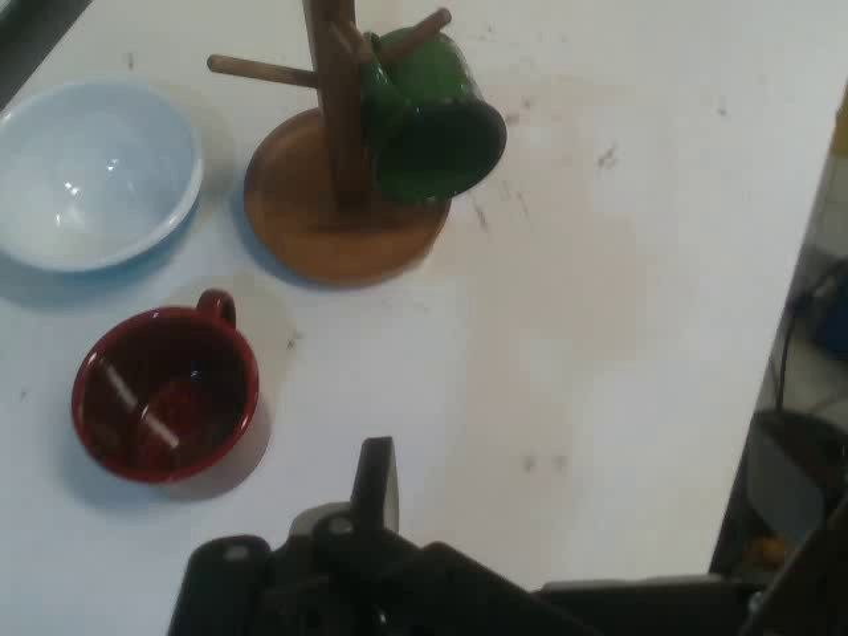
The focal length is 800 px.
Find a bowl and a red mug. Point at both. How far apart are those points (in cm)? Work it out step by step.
Bowl: at (92, 174), depth ≈ 57.1 cm
Red mug: at (164, 395), depth ≈ 51.8 cm
Difference across the image ≈ 16.6 cm
Depth difference = 57.1 - 51.8 = 5.3 cm
Total distance = √(difference across the image² + depth difference²) = √(16.6² + 5.3²) = 17.4 cm
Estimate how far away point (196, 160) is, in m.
0.52
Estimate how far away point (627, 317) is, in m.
0.56
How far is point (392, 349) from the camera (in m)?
0.55
